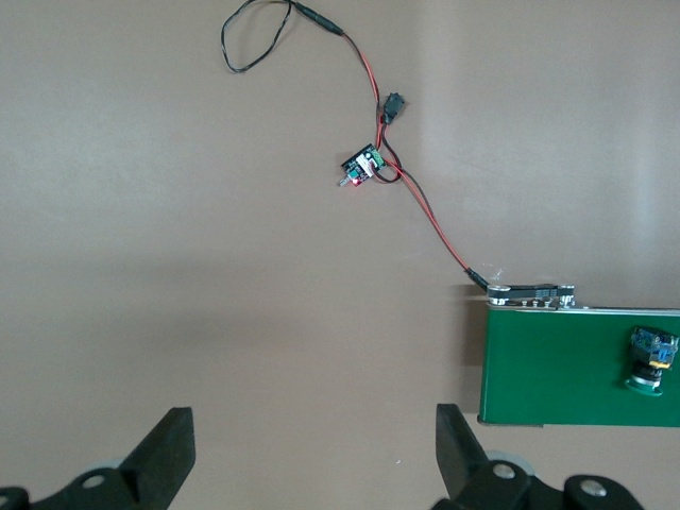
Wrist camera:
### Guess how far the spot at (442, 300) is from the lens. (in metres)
roughly 0.574 metres

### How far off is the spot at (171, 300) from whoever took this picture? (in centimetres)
roughly 57.3 centimetres

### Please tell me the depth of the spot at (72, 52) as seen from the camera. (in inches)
roughly 20.9 inches

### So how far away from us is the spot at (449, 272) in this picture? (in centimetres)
roughly 56.9 centimetres

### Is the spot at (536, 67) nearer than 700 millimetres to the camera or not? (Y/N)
Y

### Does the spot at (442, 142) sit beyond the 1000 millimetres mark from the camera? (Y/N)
N

